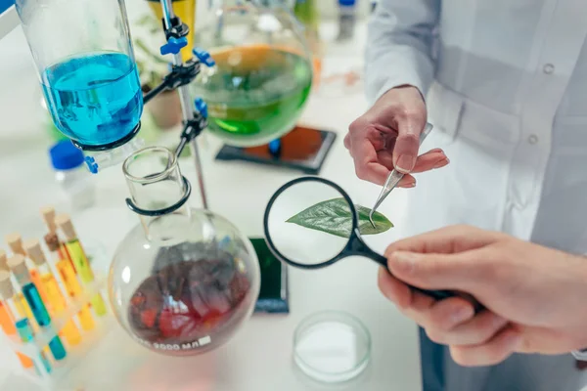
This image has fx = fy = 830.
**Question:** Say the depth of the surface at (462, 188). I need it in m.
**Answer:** The range from the camera to the surface at (462, 188) is 1.053 m.

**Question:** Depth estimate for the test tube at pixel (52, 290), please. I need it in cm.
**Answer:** In this image, the depth of the test tube at pixel (52, 290) is roughly 97.0 cm.

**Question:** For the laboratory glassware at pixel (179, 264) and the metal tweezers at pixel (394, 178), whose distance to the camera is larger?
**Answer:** Of the laboratory glassware at pixel (179, 264) and the metal tweezers at pixel (394, 178), the camera is farther from the laboratory glassware.

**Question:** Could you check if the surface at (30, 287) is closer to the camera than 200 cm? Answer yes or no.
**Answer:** Yes

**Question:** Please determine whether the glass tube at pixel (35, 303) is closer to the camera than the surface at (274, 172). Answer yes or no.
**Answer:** Yes

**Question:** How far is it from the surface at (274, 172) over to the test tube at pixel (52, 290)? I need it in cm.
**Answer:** Straight-line distance, the surface at (274, 172) to the test tube at pixel (52, 290): 42.6 cm.

